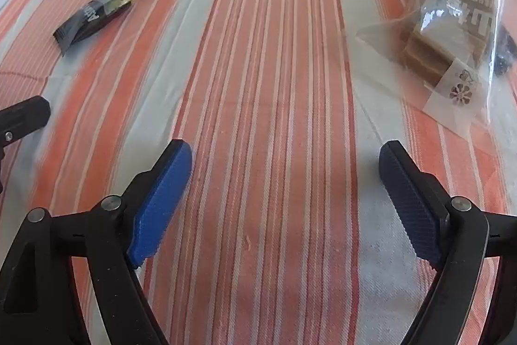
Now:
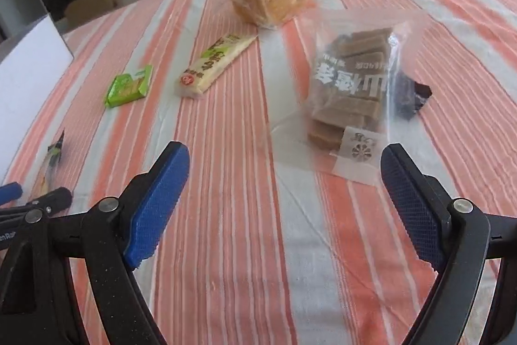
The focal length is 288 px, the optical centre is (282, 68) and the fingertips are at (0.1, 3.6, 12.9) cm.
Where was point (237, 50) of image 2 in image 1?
out of view
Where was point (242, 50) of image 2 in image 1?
out of view
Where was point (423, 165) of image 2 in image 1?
[510, 132]
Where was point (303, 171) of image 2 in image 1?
[388, 98]
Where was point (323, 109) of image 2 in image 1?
[426, 29]
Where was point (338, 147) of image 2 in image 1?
[436, 79]
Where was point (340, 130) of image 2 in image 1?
[444, 60]
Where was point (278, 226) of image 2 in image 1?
[352, 166]
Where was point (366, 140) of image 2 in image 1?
[470, 81]
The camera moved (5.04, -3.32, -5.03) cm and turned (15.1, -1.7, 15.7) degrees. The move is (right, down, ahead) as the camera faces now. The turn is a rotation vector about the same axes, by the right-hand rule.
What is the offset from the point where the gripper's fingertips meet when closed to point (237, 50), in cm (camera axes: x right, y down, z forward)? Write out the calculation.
Match in image 1: out of view, so can't triangulate
Depth by eye ≈ 29.7 cm
Right of the camera = (x − centre x) × depth ÷ focal length = (237 − 282) × 29.7 ÷ 288 = -4.6 cm
Down from the camera = (y − centre y) × depth ÷ focal length = (50 − 68) × 29.7 ÷ 288 = -1.9 cm
From the fingertips = (right, down, depth) − fingertips = (-4.6, -1.9, 29.7) − (0.1, 3.6, 12.9) = (-4.7, -5.5, 16.8) cm
If I closed now, would that point be between the fingertips? no
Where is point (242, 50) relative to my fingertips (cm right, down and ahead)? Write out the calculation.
Match in image 1: out of view, so can't triangulate
Depth by eye ≈ 30.4 cm
Right of the camera = (x − centre x) × depth ÷ focal length = (242 − 282) × 30.4 ÷ 288 = -4.2 cm
Down from the camera = (y − centre y) × depth ÷ focal length = (50 − 68) × 30.4 ÷ 288 = -1.9 cm
From the fingertips = (right, down, depth) − fingertips = (-4.2, -1.9, 30.4) − (0.1, 3.6, 12.9) = (-4.3, -5.5, 17.5) cm
If I closed now, would that point be between the fingertips? no
